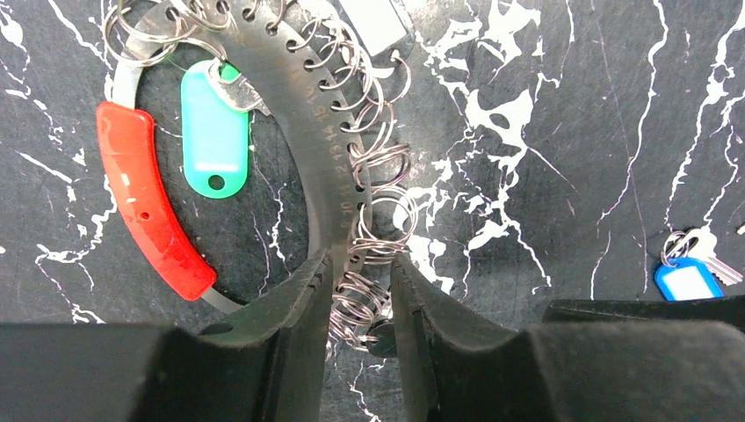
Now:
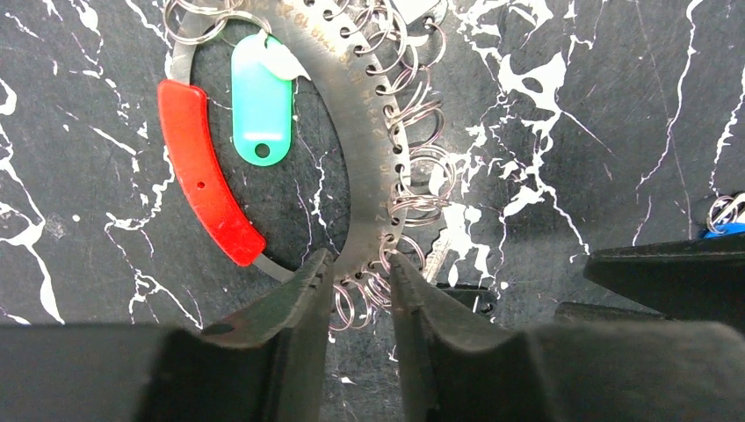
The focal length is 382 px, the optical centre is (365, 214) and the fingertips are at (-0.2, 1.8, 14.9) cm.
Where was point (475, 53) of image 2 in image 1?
[443, 87]
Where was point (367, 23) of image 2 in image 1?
[333, 57]
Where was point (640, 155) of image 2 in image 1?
[601, 191]
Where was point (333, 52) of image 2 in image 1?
[296, 85]
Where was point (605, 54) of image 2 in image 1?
[571, 93]
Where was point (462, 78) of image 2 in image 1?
[429, 112]
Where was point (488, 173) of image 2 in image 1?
[453, 207]
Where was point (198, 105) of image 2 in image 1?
[144, 131]
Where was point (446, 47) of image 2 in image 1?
[412, 81]
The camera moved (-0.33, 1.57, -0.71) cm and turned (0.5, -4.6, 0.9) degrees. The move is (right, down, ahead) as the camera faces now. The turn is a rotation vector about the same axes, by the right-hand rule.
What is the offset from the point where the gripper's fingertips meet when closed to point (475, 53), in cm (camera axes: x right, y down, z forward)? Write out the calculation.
In image 1: (443, 87)
Lens distortion: small
With the camera's turn undone = (443, 87) rotated by (-0.5, 4.6, -0.9) degrees = (473, 87)
Parallax in y = 87 - 53 = 34 px
Pixels from centre = 87 - 214 = -127 px
Depth = (focal length * move down - pixels from centre * move ahead) / parallax = (382 * 1.57 - (-127) * (-0.71)) / 34 = (599.74 - 90.17) / 34 = 509.57 / 34 = 15.0 cm
Right of the camera = (x - centre x) * depth / focal length = (475 - 365) * 15.0 / 382 = 4.3 cm
Down from the camera = (y - centre y) * depth / focal length = (53 - 214) * 15.0 / 382 = -6.3 cm
From the fingertips = (right, down, depth) - fingertips = (4.3, -6.3, 15.0) - (-0.2, 1.8, 14.9) = (4.5, -8.1, 0.1) cm
Between the fingers? no
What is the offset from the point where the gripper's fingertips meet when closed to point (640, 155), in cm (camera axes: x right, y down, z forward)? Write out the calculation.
In image 1: (601, 191)
Lens distortion: small
With the camera's turn undone = (601, 191) rotated by (-0.5, 4.6, -0.9) degrees = (645, 189)
Parallax in y = 189 - 155 = 34 px
Pixels from centre = 189 - 214 = -25 px
Depth = (focal length * move down - pixels from centre * move ahead) / parallax = (382 * 1.57 - (-25) * (-0.71)) / 34 = (599.74 - 17.75) / 34 = 581.99 / 34 = 17.1 cm
Right of the camera: about 12.5 cm
Down from the camera: about -2.7 cm
From the fingertips = (right, down, depth) - fingertips = (12.5, -2.7, 17.1) - (-0.2, 1.8, 14.9) = (12.7, -4.5, 2.2) cm
Between the fingers? no
